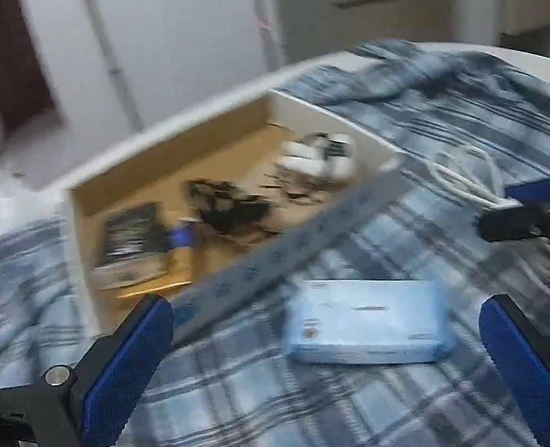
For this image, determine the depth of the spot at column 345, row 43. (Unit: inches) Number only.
41.4
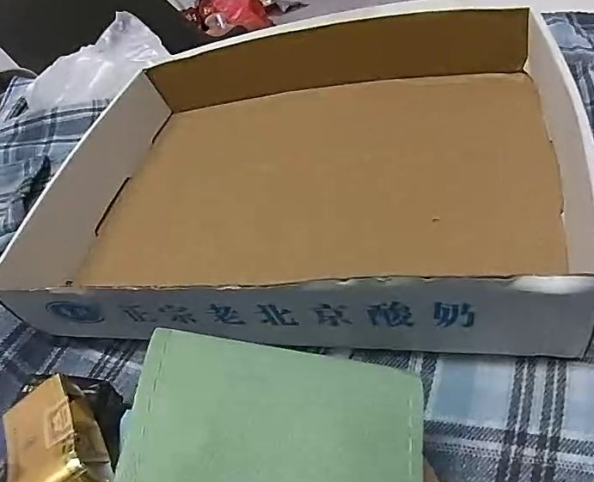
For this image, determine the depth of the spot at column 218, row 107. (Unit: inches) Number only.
13.0
